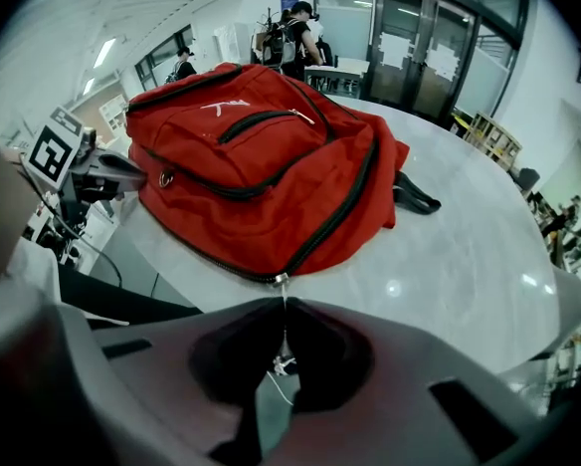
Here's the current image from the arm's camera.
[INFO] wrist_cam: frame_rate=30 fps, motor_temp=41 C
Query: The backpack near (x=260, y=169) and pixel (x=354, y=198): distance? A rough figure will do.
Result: 97 mm
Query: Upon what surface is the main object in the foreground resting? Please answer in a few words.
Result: A white tabletop
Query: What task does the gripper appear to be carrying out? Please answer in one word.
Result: Zipping
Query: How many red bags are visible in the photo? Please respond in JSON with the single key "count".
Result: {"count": 1}
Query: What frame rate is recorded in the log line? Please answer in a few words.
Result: 30 fps
